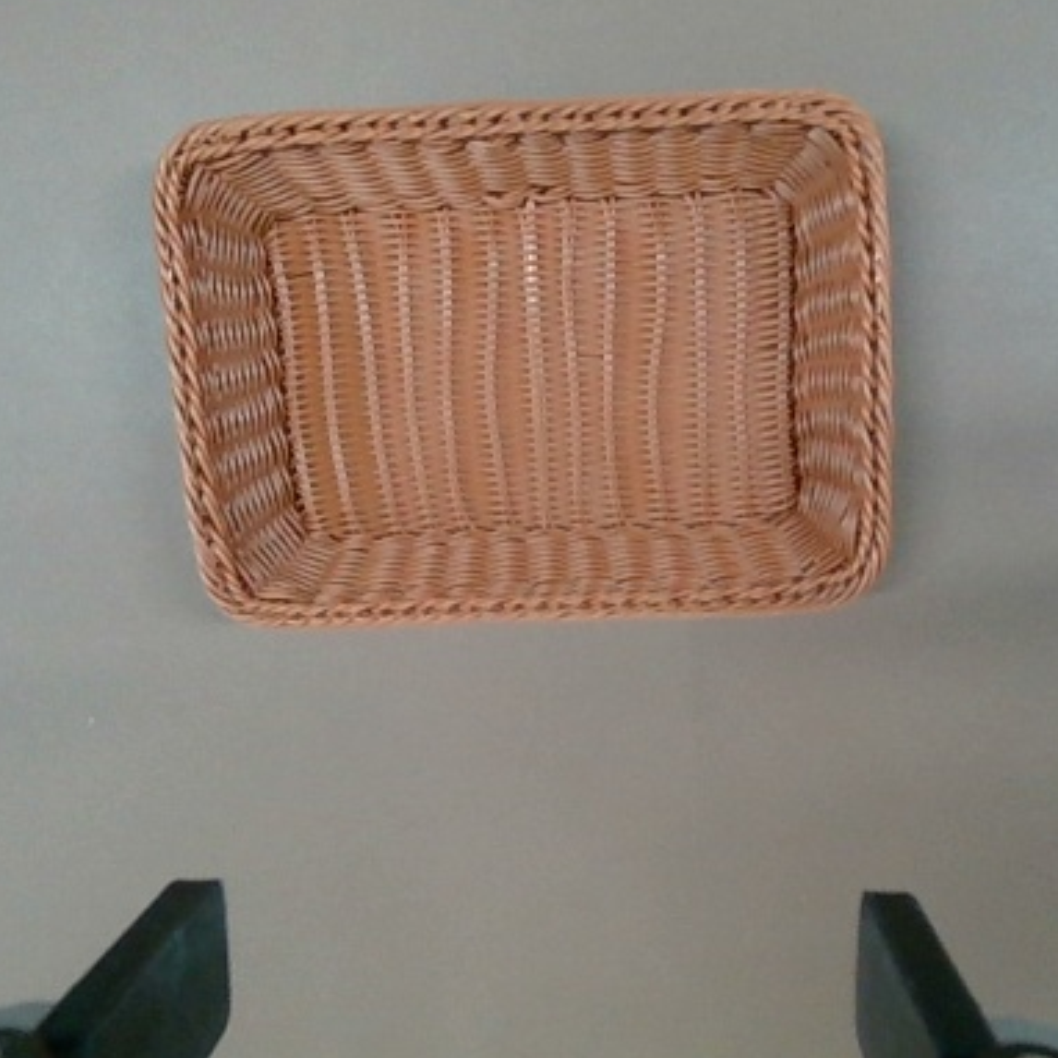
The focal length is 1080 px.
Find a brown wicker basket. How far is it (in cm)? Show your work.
Location: (522, 358)
Edge pixels: (176, 373), (887, 347)
Span in pixels = √((887 - 176)² + (373 - 347)²) = 711 px
Real span ≈ 34.2 cm
Distance = focal length × real span / span in pixels = 1080 × 34.2 / 711 = 51.9 cm
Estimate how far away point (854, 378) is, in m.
0.521
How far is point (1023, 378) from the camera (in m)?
0.572
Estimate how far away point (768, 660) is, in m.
0.602
